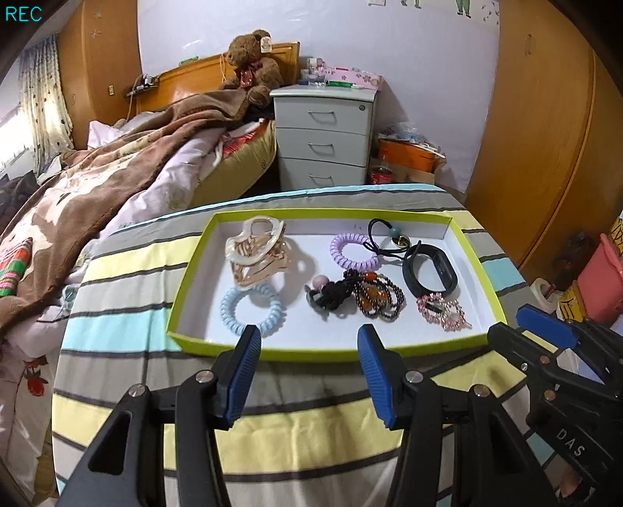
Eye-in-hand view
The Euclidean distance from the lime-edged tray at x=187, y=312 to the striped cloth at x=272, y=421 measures 112 mm.
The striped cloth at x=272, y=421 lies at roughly 141 mm from the camera.
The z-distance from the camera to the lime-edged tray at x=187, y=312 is 182 mm.
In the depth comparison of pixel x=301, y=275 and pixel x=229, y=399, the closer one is pixel x=229, y=399.
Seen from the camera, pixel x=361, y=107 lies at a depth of 712 mm.
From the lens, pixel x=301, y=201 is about 312 mm away.
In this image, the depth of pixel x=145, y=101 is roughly 1230 mm.
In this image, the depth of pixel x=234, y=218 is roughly 251 mm.
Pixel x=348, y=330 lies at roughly 188 mm from the camera.
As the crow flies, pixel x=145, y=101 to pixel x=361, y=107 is 1759 mm.
